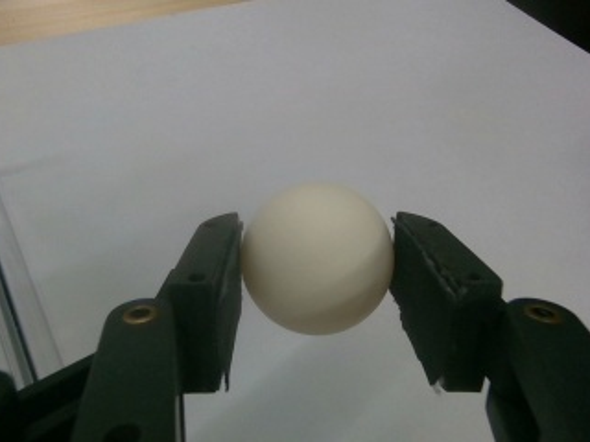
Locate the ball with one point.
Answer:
(318, 256)

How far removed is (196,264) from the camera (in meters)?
0.08

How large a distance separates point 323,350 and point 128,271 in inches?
4.29

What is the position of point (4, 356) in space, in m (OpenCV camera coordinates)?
(-0.129, 0.060, 0.171)

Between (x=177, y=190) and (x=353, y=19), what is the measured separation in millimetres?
271

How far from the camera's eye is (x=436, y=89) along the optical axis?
1.169ft

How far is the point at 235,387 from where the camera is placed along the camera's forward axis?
7.26 inches

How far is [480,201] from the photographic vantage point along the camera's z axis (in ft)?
0.94

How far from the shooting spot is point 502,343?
7.0cm

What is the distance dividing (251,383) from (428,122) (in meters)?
0.25

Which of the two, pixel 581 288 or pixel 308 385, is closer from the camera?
pixel 308 385

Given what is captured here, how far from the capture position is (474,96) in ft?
1.19

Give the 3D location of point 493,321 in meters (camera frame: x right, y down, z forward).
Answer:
(0.035, 0.018, 0.073)

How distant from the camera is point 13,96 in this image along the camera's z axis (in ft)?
0.83

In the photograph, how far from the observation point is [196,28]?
336 mm

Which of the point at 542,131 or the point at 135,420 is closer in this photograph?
the point at 135,420

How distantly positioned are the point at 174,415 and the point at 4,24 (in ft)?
1.31
